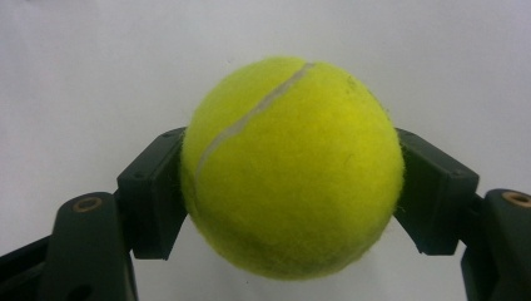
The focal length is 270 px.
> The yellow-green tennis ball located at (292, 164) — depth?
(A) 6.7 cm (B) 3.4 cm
A
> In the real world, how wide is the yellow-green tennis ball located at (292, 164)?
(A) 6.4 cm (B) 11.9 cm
A
